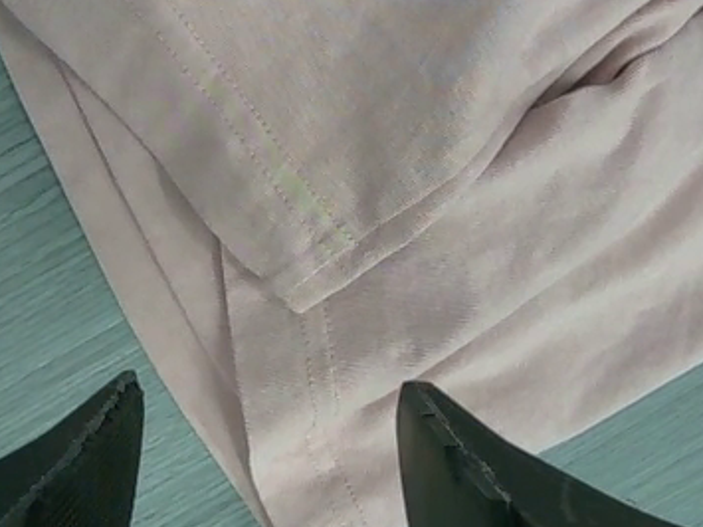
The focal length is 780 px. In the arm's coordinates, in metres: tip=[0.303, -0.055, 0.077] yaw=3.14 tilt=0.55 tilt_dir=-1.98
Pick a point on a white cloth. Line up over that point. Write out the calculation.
White cloth: at (500, 107)
Where the gripper would land: (222, 282)
Gap right in the image ≈ 0.066 m
Gap up in the image ≈ 0.046 m
Image right, in the arm's axes = (cos(yaw), sin(yaw)) = (cos(3.14), sin(3.14)) = (-1.000, 0.002)
Image up, in the arm's axes = (-sin(yaw), cos(yaw)) = (-0.002, -1.000)
Move = gap right × image right + gap up × image up = 0.066 × (-1.000, 0.002) + 0.046 × (-0.002, -1.000) = (-0.066, -0.046) m
Target = tip + move = (0.303, -0.055) + (-0.066, -0.046) = (0.237, -0.101) m
Length of the move = √((-0.066)² + (-0.046)²) = 0.080 m
Lined up to begin with (within 0.02 m)? 0.080 ≥ 0.02, so no
